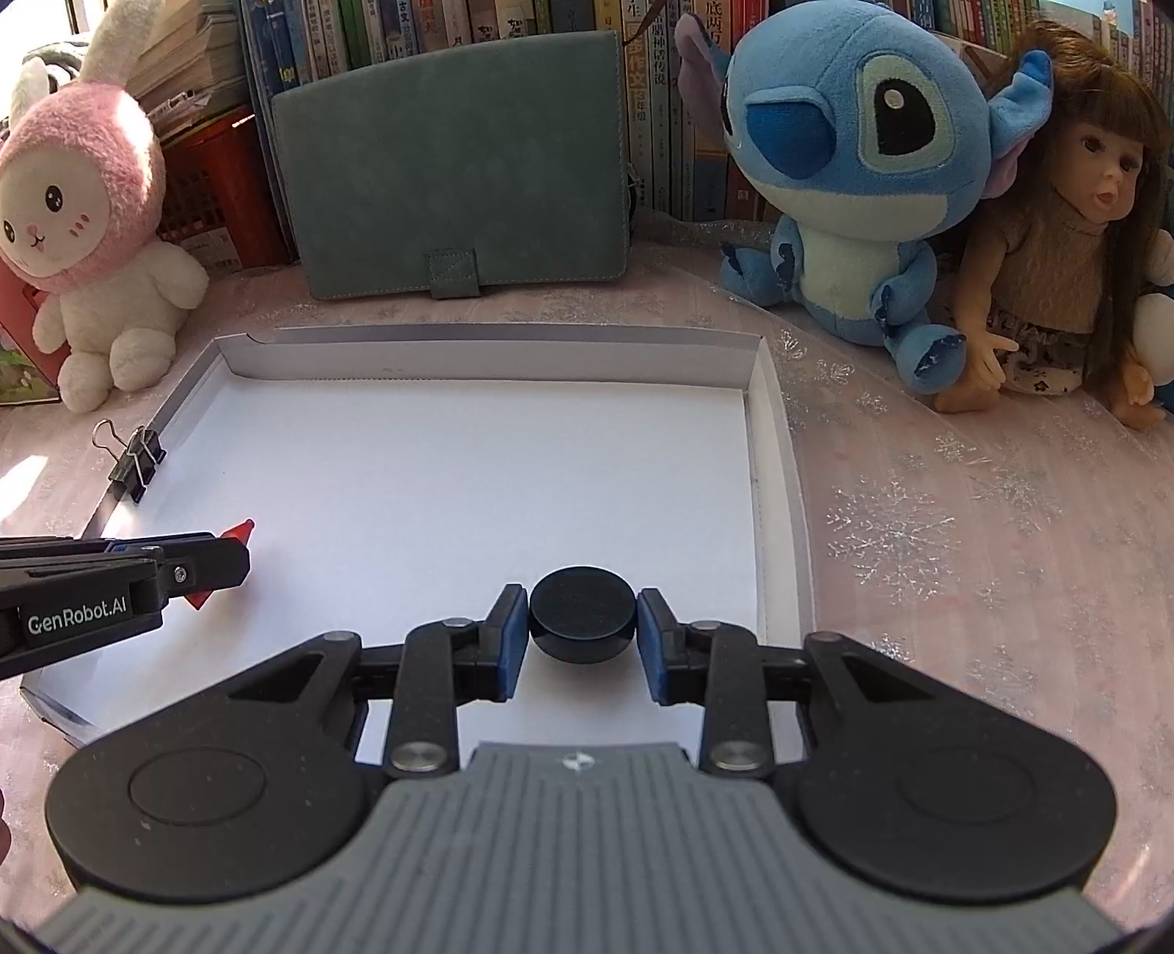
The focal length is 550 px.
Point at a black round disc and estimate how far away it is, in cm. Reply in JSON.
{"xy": [582, 613], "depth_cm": 14.2}
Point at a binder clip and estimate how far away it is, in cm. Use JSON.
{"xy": [136, 456], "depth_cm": 20.7}
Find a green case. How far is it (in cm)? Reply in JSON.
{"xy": [456, 153], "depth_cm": 26.6}
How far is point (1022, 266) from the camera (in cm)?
21.8
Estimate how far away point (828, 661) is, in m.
0.078
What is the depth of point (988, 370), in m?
0.208
